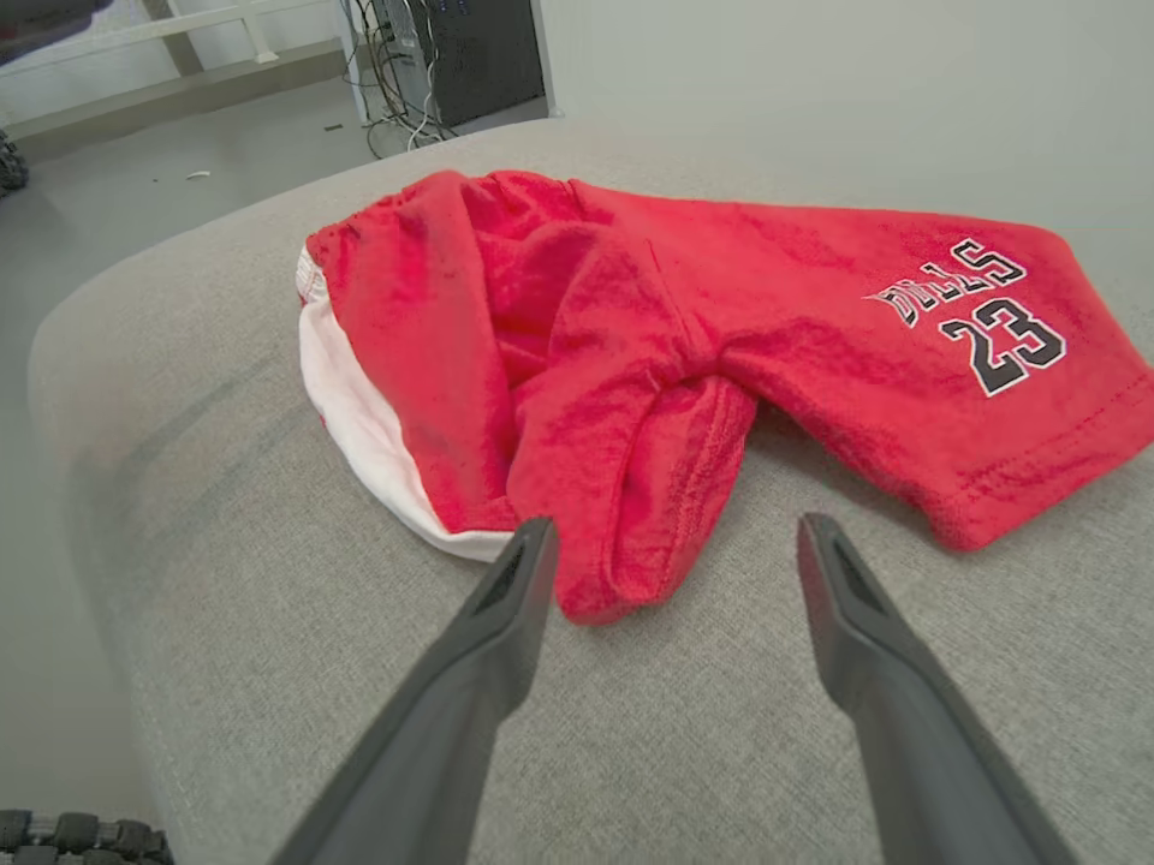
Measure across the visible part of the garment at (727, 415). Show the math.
True size: about 28.8 cm
Edges: (301, 371), (1132, 457)
Size in pixels = sqrt((1132 - 301)^2 + (457 - 371)^2) = 835 px
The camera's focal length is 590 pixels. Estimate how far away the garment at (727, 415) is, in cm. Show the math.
Depth = focal length * true size / size in pixels = 590 * 28.8 / 835 = 20.3 cm
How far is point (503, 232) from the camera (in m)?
0.240
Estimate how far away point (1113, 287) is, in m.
0.302
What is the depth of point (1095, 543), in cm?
18.6
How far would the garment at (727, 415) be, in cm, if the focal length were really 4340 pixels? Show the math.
Depth = focal length * true size / size in pixels = 4340 * 28.8 / 835 = 149.7 cm
